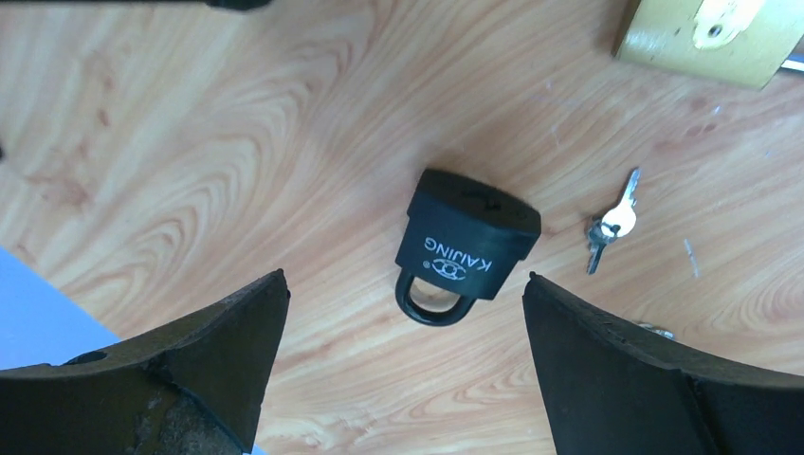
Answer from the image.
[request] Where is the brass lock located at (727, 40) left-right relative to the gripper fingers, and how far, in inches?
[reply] 4.1 in right to line up with the brass lock located at (727, 40).
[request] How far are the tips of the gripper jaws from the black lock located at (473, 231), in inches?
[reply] Around 1.6 in to the black lock located at (473, 231).
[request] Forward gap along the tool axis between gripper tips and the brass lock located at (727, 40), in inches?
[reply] Still 2.0 in.
